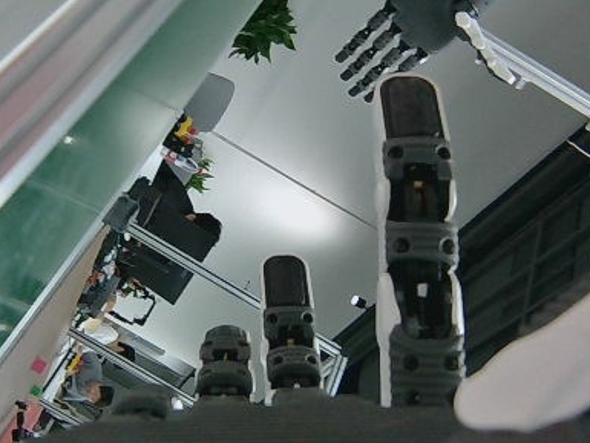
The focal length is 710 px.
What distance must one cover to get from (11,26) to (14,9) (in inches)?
0.89

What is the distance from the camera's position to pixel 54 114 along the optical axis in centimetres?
35.2

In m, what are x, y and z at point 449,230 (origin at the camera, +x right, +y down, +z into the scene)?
(0.036, 0.002, 0.170)

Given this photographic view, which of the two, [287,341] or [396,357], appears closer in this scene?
[396,357]

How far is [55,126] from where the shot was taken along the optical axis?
35.1cm

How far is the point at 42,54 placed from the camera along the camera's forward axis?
0.367 meters

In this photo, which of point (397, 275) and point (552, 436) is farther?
point (397, 275)

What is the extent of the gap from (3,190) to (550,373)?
294mm

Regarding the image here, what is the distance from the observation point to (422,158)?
0.172 meters

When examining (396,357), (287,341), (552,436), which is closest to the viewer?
(552,436)

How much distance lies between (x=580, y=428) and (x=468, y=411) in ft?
0.038

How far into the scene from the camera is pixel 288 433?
3.53 inches

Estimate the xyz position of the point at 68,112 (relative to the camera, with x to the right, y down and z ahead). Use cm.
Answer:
(-11.6, -5.6, 35.8)

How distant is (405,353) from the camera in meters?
0.169

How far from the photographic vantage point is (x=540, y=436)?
0.073m

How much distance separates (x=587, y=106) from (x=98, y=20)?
4.509 feet

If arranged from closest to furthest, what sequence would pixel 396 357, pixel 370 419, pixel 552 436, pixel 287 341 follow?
pixel 552 436 → pixel 370 419 → pixel 396 357 → pixel 287 341

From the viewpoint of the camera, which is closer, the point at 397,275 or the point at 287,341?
the point at 397,275

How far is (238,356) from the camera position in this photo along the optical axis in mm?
216

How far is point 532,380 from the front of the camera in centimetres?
7.9

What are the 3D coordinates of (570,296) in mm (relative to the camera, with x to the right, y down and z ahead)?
(31, 9, 83)

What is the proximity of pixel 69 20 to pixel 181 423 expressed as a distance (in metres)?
0.345

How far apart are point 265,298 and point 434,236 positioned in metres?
0.082
